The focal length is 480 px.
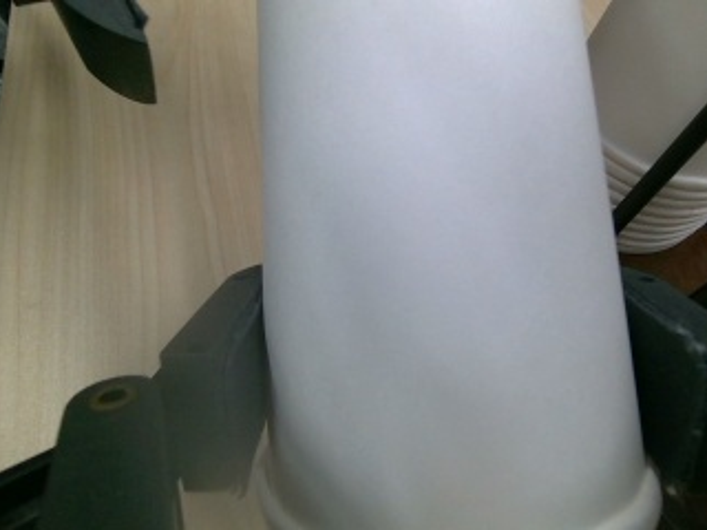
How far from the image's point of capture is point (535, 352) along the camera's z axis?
0.062 metres

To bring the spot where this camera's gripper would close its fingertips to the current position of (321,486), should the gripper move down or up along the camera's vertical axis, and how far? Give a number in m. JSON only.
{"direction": "down", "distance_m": 0.023}

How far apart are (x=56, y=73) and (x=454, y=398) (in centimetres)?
25.6

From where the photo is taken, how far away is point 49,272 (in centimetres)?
18.6

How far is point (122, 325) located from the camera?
176mm

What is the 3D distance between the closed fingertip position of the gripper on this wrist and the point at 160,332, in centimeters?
10.8

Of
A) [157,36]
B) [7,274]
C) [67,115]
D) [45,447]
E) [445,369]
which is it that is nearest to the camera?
[445,369]

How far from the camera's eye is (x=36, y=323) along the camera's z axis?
177 mm

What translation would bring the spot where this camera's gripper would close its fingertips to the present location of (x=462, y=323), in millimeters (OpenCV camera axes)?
(-5, 1, -51)

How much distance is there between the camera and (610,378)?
66 mm

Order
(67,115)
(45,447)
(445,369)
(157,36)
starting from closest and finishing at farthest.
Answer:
(445,369), (45,447), (67,115), (157,36)

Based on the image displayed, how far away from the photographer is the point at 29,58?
242 mm

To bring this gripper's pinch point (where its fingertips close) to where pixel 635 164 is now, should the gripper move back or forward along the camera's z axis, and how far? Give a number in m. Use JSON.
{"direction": "forward", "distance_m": 0.031}

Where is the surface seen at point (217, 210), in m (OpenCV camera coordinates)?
(-0.054, -0.022, 0.199)

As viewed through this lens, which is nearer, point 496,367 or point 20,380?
point 496,367

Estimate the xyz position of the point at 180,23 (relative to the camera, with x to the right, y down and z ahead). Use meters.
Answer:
(-0.089, -0.126, 0.257)

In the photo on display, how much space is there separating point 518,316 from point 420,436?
20 mm

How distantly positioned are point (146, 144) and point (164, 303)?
79 mm

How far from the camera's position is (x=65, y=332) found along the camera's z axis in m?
0.175

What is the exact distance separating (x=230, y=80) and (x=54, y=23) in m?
0.098

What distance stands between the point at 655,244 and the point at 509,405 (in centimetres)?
14.7

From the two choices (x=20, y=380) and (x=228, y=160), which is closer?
(x=20, y=380)

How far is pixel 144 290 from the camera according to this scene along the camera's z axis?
18.2cm

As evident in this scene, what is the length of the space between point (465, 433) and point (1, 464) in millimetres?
158

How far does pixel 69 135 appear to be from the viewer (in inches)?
8.61

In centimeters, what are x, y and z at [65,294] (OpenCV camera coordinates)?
(-10.3, 1.1, 18.2)
